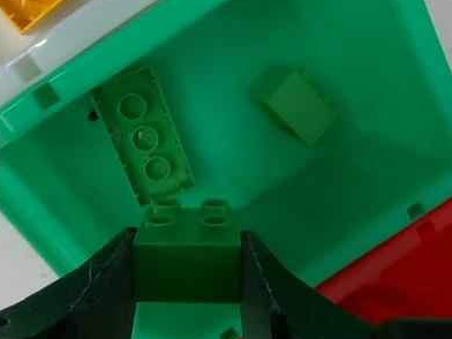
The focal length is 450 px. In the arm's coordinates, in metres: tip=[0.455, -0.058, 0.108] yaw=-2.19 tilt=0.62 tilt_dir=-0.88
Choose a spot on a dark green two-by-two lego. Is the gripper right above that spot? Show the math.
Dark green two-by-two lego: at (187, 256)
Going straight down, the gripper lands at: (187, 239)
Error right in the image: about -0.002 m
Error up in the image: about -0.001 m
Image right, in the arm's axes = (cos(yaw), sin(yaw)) = (cos(-2.19), sin(-2.19)) = (-0.580, -0.814)
Image up, in the arm's axes = (-sin(yaw), cos(yaw)) = (0.814, -0.580)
Move = error right * image right + error up * image up = -0.002 * (-0.580, -0.814) + (-0.001) * (0.814, -0.580) = (0.000, 0.002) m
Target = tip + move = (0.455, -0.058) + (0.000, 0.002) = (0.455, -0.056) m
Distance to move = sqrt(0.000^2 + 0.002^2) = 0.002 m
Lined up (within 0.02 m)? 0.002 < 0.02, so yes
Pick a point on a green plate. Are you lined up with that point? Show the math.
Green plate: at (206, 117)
Going straight down, the gripper lands at: (187, 239)
Error right in the image: about 0.022 m
Error up in the image: about 0.028 m
Image right, in the arm's axes = (cos(yaw), sin(yaw)) = (cos(-2.19), sin(-2.19)) = (-0.580, -0.814)
Image up, in the arm's axes = (-sin(yaw), cos(yaw)) = (0.814, -0.580)
Move = error right * image right + error up * image up = 0.022 * (-0.580, -0.814) + 0.028 * (0.814, -0.580) = (0.010, -0.034) m
Target = tip + move = (0.455, -0.058) + (0.010, -0.034) = (0.465, -0.092) m
Distance to move = sqrt(0.010^2 + (-0.034)^2) = 0.035 m
Lined up (within 0.02 m)? 0.035 >= 0.02, so no
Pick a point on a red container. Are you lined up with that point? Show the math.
Red container: at (449, 256)
Going straight down, the gripper lands at: (187, 239)
Error right in the image: about 0.149 m
Error up in the image: about -0.046 m
Image right, in the arm's axes = (cos(yaw), sin(yaw)) = (cos(-2.19), sin(-2.19)) = (-0.580, -0.814)
Image up, in the arm's axes = (-sin(yaw), cos(yaw)) = (0.814, -0.580)
Move = error right * image right + error up * image up = 0.149 * (-0.580, -0.814) + (-0.046) * (0.814, -0.580) = (-0.124, -0.095) m
Target = tip + move = (0.455, -0.058) + (-0.124, -0.095) = (0.331, -0.153) m
Distance to move = sqrt((-0.124)^2 + (-0.095)^2) = 0.156 m
Lined up (within 0.02 m)? 0.156 >= 0.02, so no
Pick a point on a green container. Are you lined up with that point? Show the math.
Green container: at (355, 47)
Going straight down, the gripper lands at: (187, 239)
Error right in the image: about 0.081 m
Error up in the image: about 0.061 m
Image right, in the arm's axes = (cos(yaw), sin(yaw)) = (cos(-2.19), sin(-2.19)) = (-0.580, -0.814)
Image up, in the arm's axes = (-sin(yaw), cos(yaw)) = (0.814, -0.580)
Move = error right * image right + error up * image up = 0.081 * (-0.580, -0.814) + 0.061 * (0.814, -0.580) = (0.003, -0.101) m
Target = tip + move = (0.455, -0.058) + (0.003, -0.101) = (0.458, -0.159) m
Distance to move = sqrt(0.003^2 + (-0.101)^2) = 0.101 m
Lined up (within 0.02 m)? 0.101 >= 0.02, so no
